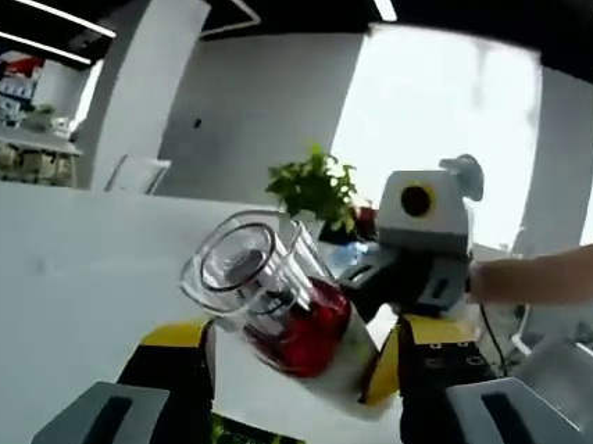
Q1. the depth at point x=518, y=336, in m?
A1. Approx. 0.97 m.

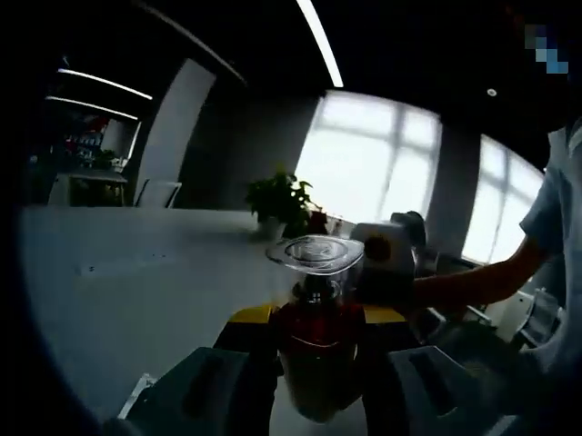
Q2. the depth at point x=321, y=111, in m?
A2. Approx. 2.29 m.

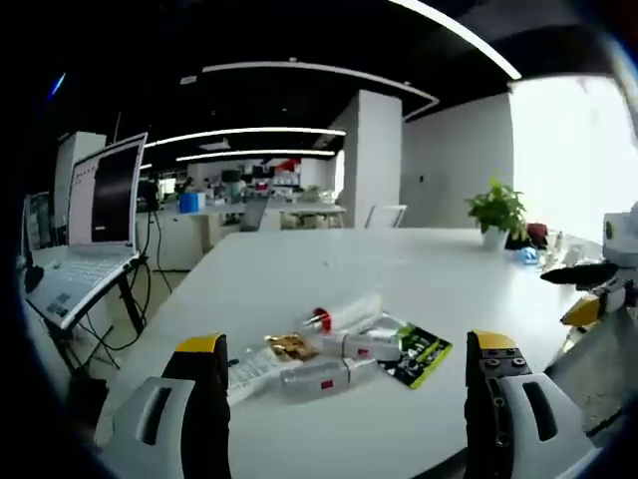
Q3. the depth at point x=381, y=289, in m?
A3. Approx. 0.50 m.

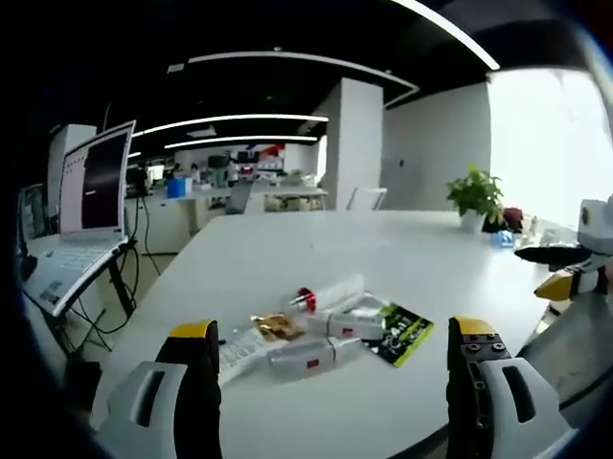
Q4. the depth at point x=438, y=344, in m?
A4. Approx. 0.25 m.

